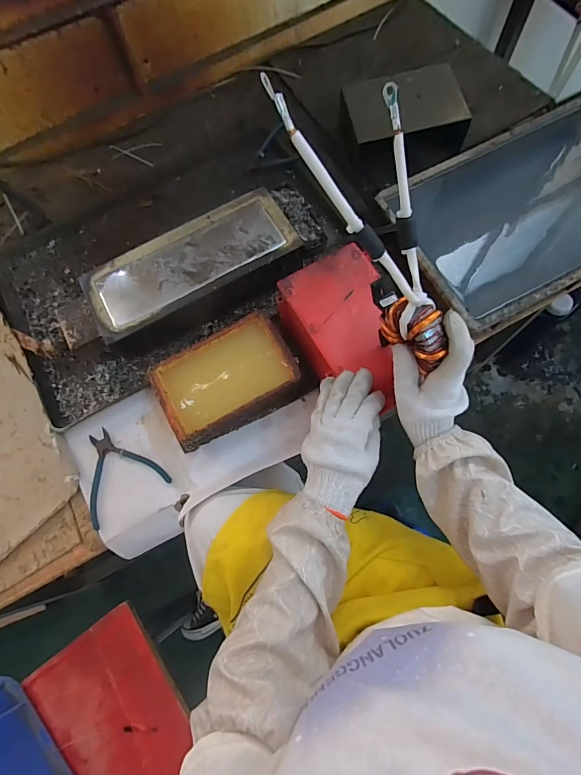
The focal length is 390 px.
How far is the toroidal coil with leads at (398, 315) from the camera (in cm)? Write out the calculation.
Edges: (262, 72), (389, 345)
Real span across the view ≈ 28.8 cm
Span in the image = √((389 − 262)² + (345 − 72)²) = 301 px
Distance = focal length × real span / span in the image = 390 × 28.8 / 301 = 37.3 cm
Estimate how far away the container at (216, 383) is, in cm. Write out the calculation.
Edges: (164, 416), (289, 349)
Real span across the view ≈ 21.5 cm
Span in the image = √((289 − 164)² + (416 − 349)²) = 142 px
Distance = focal length × real span / span in the image = 390 × 21.5 / 142 = 59.0 cm
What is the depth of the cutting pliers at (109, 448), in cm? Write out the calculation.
Edges: (98, 439), (98, 531)
Real span across the view ≈ 14.2 cm
Span in the image = 531 − 439 = 92 px
Distance = focal length × real span / span in the image = 390 × 14.2 / 92 = 60.2 cm
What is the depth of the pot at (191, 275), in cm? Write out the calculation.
Edges: (92, 311), (283, 213)
Real span across the view ≈ 35.9 cm
Span in the image = √((283 − 92)² + (311 − 213)²) = 215 px
Distance = focal length × real span / span in the image = 390 × 35.9 / 215 = 65.1 cm
